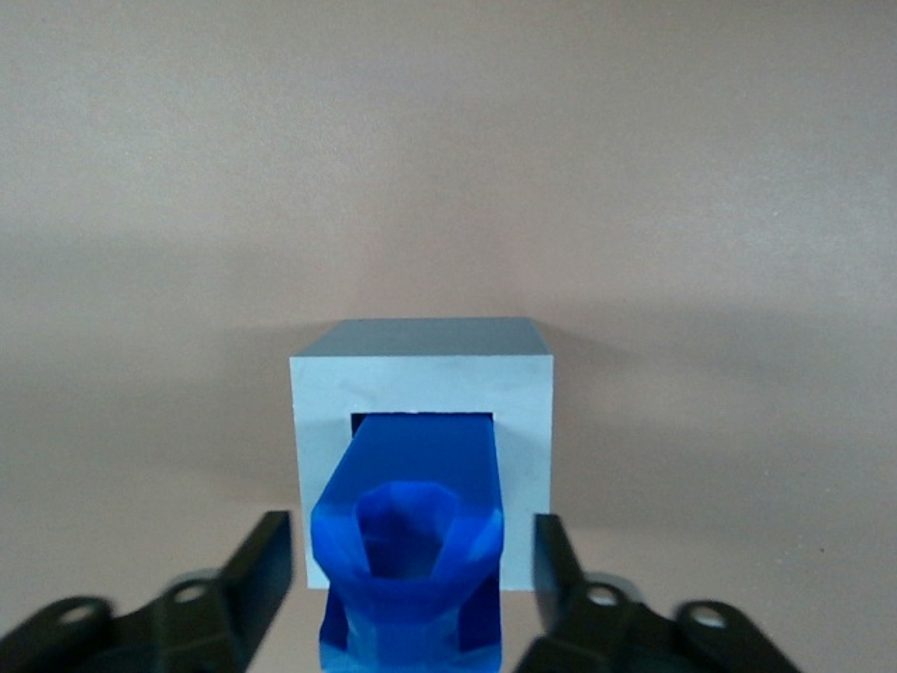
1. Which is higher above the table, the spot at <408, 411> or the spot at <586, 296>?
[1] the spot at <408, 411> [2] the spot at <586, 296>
1
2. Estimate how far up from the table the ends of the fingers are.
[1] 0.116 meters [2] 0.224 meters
1
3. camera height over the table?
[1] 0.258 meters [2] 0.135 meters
1
